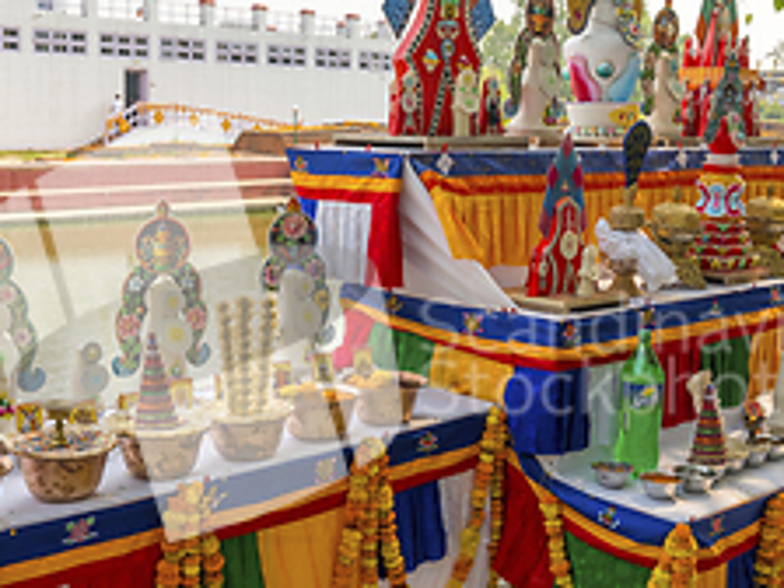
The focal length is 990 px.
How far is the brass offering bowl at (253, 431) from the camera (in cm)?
324.4
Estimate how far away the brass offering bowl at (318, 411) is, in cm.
352.1
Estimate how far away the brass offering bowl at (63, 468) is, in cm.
283.4
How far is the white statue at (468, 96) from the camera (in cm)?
447.7
